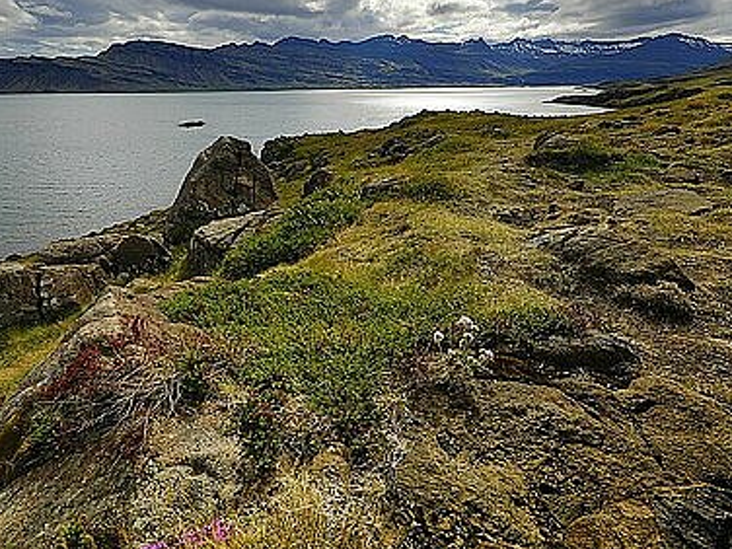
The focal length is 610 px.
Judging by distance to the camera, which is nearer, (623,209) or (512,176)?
(623,209)

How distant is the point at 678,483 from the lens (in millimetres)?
8056

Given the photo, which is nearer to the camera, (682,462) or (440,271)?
(682,462)

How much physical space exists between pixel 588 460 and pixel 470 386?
254 centimetres

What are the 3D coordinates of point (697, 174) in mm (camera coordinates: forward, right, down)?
(36607, 19520, -5961)

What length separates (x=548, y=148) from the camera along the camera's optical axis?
4199 cm

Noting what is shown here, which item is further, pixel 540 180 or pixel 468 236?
pixel 540 180

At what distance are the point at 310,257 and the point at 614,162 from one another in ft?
83.5

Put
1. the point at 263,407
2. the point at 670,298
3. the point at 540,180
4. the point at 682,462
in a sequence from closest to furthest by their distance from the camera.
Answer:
the point at 682,462 → the point at 263,407 → the point at 670,298 → the point at 540,180

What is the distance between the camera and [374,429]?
992 cm

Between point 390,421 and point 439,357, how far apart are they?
2.35m

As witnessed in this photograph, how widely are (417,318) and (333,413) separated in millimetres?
4719

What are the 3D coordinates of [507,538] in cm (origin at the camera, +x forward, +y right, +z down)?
(724, 161, 303)

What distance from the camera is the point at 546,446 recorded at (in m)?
9.01

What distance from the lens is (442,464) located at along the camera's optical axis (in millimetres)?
8731

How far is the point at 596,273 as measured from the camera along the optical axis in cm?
1719

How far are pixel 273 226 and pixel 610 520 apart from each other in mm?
21278

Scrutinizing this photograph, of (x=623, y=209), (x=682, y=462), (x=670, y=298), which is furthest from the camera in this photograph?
(x=623, y=209)

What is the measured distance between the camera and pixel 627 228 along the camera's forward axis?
72.0 feet

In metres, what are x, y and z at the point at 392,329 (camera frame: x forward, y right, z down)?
(14.03, 0.58, 1.26)

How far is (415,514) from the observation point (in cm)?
770

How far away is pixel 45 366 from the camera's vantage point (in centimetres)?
1384

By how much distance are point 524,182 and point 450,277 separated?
59.9 feet
